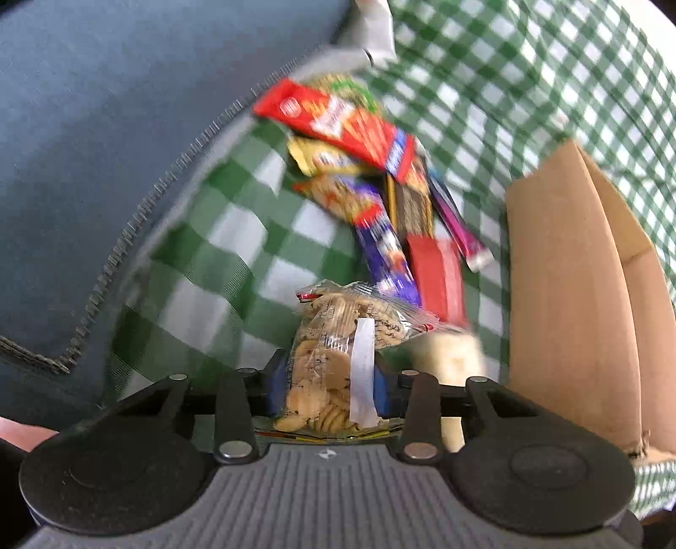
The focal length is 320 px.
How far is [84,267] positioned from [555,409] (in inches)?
13.03

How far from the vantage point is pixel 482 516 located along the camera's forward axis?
0.125 ft

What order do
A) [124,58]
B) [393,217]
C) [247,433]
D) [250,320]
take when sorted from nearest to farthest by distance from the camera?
[247,433]
[124,58]
[250,320]
[393,217]

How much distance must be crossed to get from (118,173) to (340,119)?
21.5cm

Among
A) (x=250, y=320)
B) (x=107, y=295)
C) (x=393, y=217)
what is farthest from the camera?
(x=393, y=217)

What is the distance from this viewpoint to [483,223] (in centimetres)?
35.1

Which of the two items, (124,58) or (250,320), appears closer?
(124,58)

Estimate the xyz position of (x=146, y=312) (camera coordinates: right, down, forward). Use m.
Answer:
(-0.108, 0.018, 0.163)

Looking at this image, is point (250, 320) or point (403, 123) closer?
point (250, 320)

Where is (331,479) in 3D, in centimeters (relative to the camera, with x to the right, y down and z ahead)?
(0.0, 3.8, 5.2)

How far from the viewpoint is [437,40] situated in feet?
1.245

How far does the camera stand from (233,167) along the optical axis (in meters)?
0.222

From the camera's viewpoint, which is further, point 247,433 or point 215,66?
point 215,66

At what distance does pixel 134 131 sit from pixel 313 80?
0.256m

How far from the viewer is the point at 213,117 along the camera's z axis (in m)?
0.183

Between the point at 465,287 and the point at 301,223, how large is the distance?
0.176 m

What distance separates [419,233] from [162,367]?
232mm

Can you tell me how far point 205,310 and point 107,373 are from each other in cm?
7.5

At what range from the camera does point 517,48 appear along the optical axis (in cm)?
32.5

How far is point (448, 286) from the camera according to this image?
267 mm

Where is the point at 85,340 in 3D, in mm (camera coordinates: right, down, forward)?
(-119, 28, 117)

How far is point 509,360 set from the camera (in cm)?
28.2

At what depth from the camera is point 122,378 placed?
144mm
